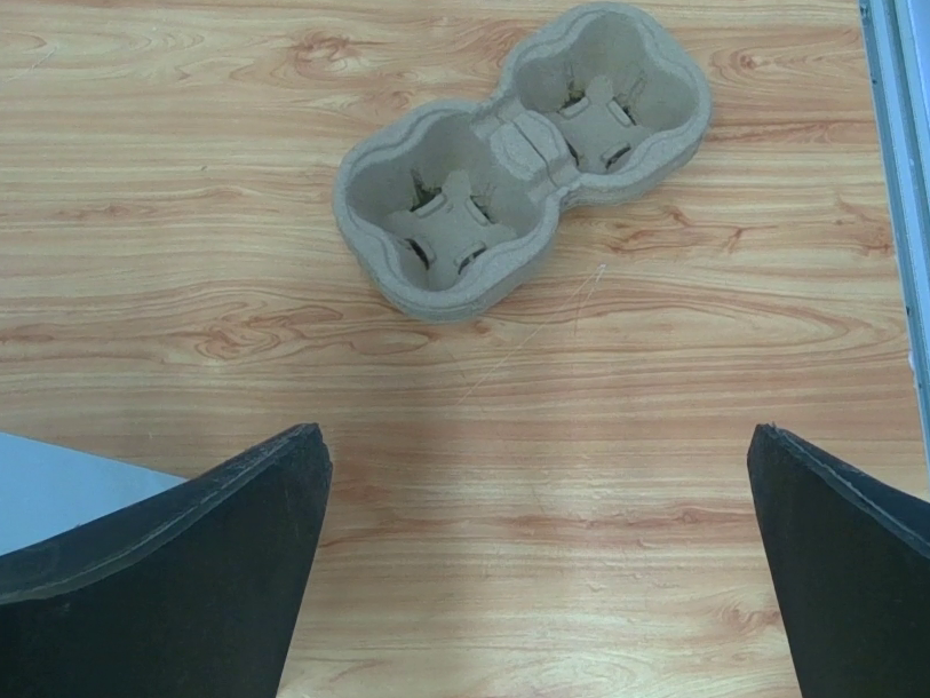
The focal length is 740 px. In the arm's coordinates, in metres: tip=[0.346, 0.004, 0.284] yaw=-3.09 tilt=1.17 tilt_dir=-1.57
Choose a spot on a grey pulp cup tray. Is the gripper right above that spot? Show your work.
Grey pulp cup tray: at (456, 187)
Going straight down, the gripper lands at: (500, 527)
Gap right in the image ≈ -0.027 m
Gap up in the image ≈ 0.191 m
Image right, in the arm's axes = (cos(yaw), sin(yaw)) = (cos(-3.09), sin(-3.09)) = (-0.999, -0.052)
Image up, in the arm's axes = (-sin(yaw), cos(yaw)) = (0.052, -0.999)
Move = gap right · image right + gap up · image up = -0.027 · (-0.999, -0.052) + 0.191 · (0.052, -0.999) = (0.037, -0.189) m
Target = tip + move = (0.346, 0.004) + (0.037, -0.189) = (0.383, -0.185) m
Length of the move = √(0.037² + (-0.189)²) = 0.193 m
Lined up (within 0.02 m)? 0.193 ≥ 0.02, so no
